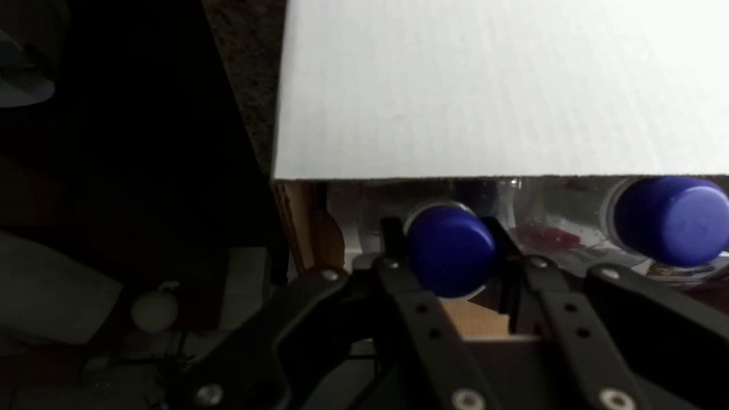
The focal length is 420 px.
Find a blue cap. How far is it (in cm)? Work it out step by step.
Pixel: (672, 208)
Edges: (671, 176), (671, 265)
Size in the image = 265 − 176 = 89 px
True size ≈ 3.0 cm
Depth = focal length × true size / size in the image = 420 × 3.0 / 89 = 14.2 cm
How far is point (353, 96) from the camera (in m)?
0.161
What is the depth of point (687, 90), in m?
0.165
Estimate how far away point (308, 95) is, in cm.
16.1
